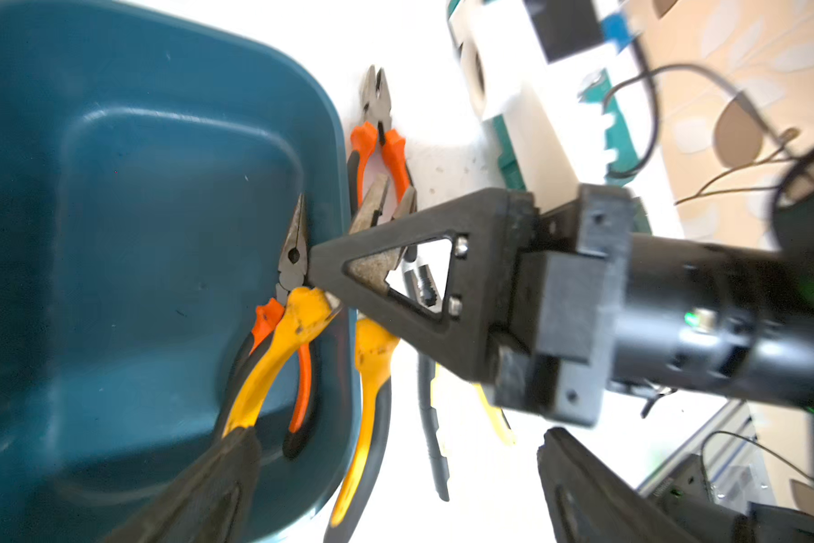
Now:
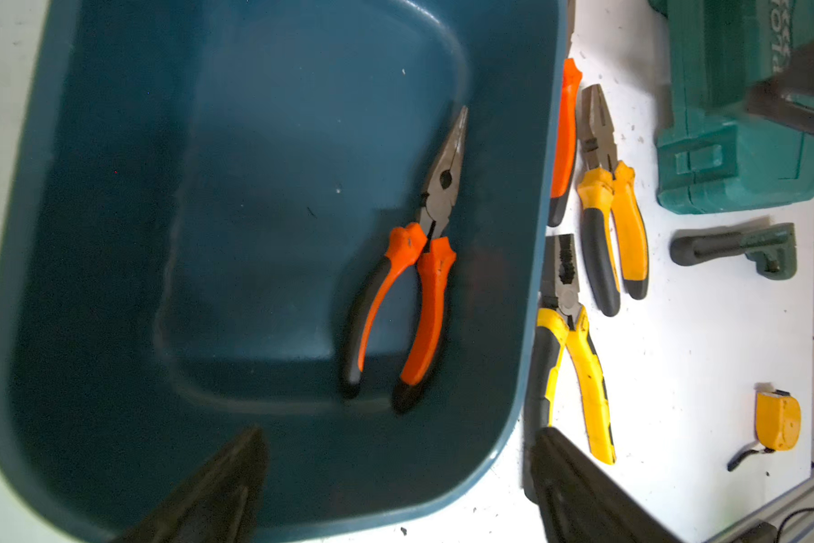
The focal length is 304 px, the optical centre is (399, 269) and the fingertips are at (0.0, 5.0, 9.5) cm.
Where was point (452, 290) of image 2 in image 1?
[319, 345]
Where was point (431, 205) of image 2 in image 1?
[284, 280]
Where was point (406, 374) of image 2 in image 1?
[292, 425]
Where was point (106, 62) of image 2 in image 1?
out of view
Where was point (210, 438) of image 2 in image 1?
[98, 530]
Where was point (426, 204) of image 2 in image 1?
[280, 280]
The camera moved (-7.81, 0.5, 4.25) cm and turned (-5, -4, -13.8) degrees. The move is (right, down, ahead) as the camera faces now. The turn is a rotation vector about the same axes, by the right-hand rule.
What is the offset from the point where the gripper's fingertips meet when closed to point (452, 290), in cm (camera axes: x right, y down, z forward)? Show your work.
Same point in image 1: (319, 345)
Lens distortion: small
Without the rotation = (319, 345) rotated by (5, 4, 13.8) degrees = (330, 299)
Parallax in x = 330 - 452 = -122 px
Pixels from centre = 330 - 399 = -69 px
Depth = (focal length · move right - pixels from centre · move ahead) / parallax = (304 · (-7.81) - (-69) · 4.25) / (-122) = (-2374.24 - (-293.25)) / (-122) = -2080.99 / (-122) = 17.1 cm
Right of the camera = (x - centre x) · depth / focal length = (452 - 399) · 17.1 / 304 = 3.0 cm
Down from the camera = (y - centre y) · depth / focal length = (290 - 269) · 17.1 / 304 = 1.2 cm
Offset = (right, down, depth) - fingertips = (3.0, 1.2, 17.1) - (0.0, 5.0, 9.5) = (3.0, -3.8, 7.6) cm
Between the fingers? no
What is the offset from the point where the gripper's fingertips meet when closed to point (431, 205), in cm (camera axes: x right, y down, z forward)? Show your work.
Same point in image 1: (284, 280)
Lens distortion: small
Without the rotation = (284, 280) rotated by (5, 4, 13.8) degrees = (311, 229)
Parallax in x = 311 - 431 = -120 px
Pixels from centre = 311 - 399 = -88 px
Depth = (focal length · move right - pixels from centre · move ahead) / parallax = (304 · (-7.81) - (-88) · 4.25) / (-120) = (-2374.24 - (-374)) / (-120) = -2000.24 / (-120) = 16.7 cm
Right of the camera ≈ 1.7 cm
Down from the camera ≈ -3.3 cm
Offset = (right, down, depth) - fingertips = (1.7, -3.3, 16.7) - (0.0, 5.0, 9.5) = (1.7, -8.3, 7.2) cm
Between the fingers? no
